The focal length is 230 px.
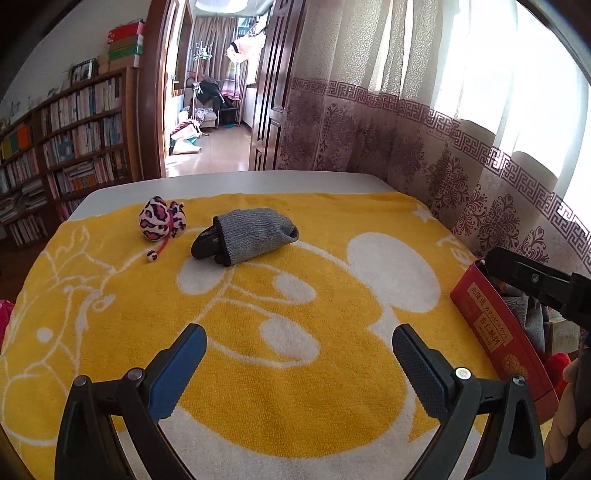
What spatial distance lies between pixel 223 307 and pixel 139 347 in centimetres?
9.2

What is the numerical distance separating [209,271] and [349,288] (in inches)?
6.17

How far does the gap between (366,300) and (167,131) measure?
10.309 feet

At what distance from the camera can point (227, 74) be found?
294.1 cm

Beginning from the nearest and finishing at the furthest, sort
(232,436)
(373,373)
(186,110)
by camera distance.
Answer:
(232,436)
(373,373)
(186,110)

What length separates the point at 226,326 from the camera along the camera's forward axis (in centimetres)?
19.0

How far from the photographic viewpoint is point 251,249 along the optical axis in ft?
0.804

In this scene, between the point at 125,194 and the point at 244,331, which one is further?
the point at 125,194

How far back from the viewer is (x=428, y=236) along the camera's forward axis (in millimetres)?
378

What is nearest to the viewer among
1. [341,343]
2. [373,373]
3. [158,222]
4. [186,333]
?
[186,333]

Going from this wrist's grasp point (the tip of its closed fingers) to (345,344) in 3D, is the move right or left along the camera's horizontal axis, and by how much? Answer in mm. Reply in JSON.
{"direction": "right", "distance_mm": 42}

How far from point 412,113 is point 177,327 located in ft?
1.974

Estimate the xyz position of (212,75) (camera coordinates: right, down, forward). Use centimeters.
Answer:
(-164.4, -350.5, 301.7)

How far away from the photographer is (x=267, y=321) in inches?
7.95

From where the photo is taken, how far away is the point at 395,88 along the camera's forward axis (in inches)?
16.34

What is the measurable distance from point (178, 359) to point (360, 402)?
143 millimetres

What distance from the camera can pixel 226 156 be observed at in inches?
101.81

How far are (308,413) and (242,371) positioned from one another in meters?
0.061

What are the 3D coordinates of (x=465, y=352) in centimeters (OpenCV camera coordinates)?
(19.0, 10.5, 19.2)

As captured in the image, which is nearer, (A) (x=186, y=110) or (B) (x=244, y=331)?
(B) (x=244, y=331)

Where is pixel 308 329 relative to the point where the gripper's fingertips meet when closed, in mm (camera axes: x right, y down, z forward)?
(9, 29, 71)

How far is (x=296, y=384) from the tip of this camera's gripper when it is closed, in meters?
0.070

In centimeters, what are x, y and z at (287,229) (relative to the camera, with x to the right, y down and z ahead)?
(-1.4, -3.6, 26.4)

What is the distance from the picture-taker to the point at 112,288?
189 mm

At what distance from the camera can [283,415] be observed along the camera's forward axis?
0.450ft

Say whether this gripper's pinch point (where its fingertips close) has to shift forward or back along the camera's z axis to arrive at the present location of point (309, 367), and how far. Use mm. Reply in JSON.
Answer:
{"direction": "forward", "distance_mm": 42}

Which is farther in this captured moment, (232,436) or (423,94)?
(423,94)
